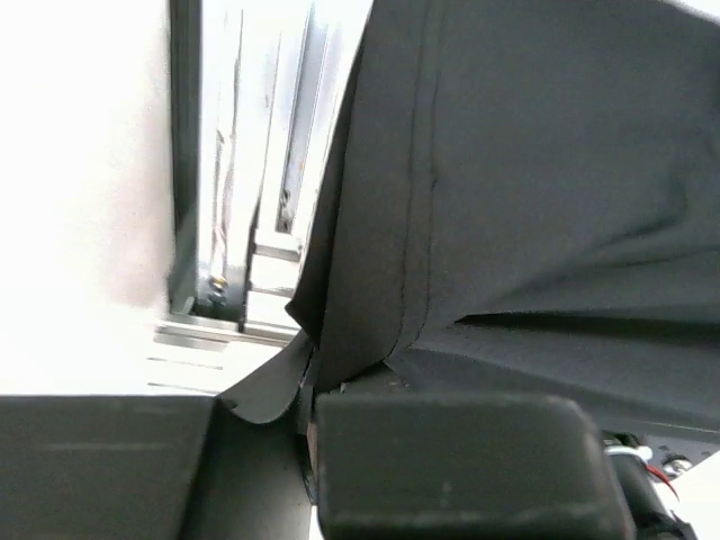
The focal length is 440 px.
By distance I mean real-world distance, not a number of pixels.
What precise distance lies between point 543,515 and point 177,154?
0.848 ft

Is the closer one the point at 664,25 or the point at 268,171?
the point at 664,25

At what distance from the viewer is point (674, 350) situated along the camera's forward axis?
19.0 cm

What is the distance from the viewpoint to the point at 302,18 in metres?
0.185

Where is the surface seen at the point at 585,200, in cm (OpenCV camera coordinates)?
(10.0, -3.1, 18.8)

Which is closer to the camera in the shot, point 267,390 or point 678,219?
point 267,390

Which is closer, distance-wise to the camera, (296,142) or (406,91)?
(406,91)

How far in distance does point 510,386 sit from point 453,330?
0.031 m

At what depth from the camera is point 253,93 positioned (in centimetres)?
21.9

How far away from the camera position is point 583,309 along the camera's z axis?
189 millimetres

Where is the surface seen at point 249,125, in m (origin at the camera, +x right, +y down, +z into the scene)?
(-0.054, -0.078, 0.231)

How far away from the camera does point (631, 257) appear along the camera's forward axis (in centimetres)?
19.4

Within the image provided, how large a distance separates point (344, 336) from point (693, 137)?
7.03 inches

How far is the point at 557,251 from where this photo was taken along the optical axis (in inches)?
7.42

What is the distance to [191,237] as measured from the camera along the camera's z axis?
11.25 inches

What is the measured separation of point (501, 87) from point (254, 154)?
128mm

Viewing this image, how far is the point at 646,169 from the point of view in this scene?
18.9 cm
